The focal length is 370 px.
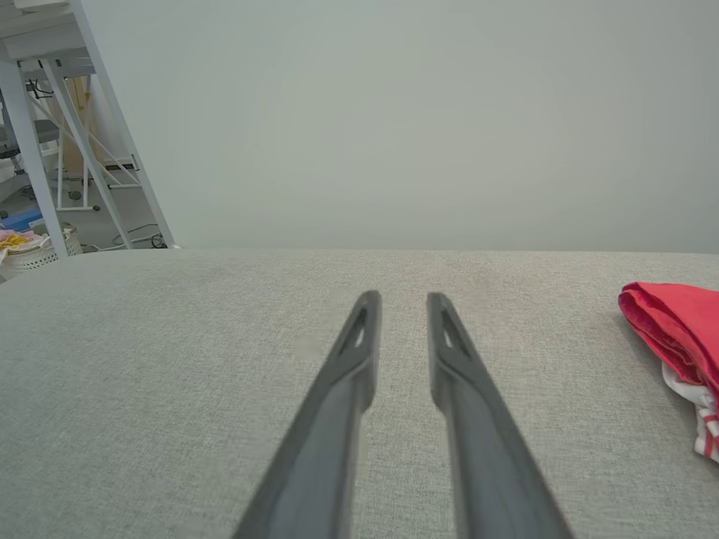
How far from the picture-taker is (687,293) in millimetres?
264

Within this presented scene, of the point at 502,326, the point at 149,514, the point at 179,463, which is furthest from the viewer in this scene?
the point at 502,326

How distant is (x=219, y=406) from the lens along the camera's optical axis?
10.84 inches

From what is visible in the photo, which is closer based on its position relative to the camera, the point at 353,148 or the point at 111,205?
the point at 353,148

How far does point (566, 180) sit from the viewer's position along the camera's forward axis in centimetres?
57.8

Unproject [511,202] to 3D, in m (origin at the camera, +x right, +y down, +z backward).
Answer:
(0.266, -0.117, -0.622)

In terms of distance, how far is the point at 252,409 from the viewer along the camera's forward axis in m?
0.268

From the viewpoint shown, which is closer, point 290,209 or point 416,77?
point 416,77

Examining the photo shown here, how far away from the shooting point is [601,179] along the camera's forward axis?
1.838 feet

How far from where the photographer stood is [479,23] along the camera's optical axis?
507 millimetres

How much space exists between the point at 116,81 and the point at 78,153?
83.61 inches

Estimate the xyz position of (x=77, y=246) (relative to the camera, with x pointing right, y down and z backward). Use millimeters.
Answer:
(-1115, -91, -1521)

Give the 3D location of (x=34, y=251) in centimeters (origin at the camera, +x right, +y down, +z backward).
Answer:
(-114.9, -6.2, -135.8)

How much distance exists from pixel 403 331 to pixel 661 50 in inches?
20.99

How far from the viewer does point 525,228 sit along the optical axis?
0.639 m

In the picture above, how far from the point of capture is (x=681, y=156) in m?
0.510

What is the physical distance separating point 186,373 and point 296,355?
0.089m

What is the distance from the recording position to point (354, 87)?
0.605 metres

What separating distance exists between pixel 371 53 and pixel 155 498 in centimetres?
60.5

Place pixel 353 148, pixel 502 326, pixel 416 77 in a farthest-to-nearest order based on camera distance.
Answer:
pixel 353 148
pixel 416 77
pixel 502 326

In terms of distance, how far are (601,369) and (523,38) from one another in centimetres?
47.6

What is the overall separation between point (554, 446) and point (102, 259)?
645 mm

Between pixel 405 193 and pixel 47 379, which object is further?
pixel 405 193
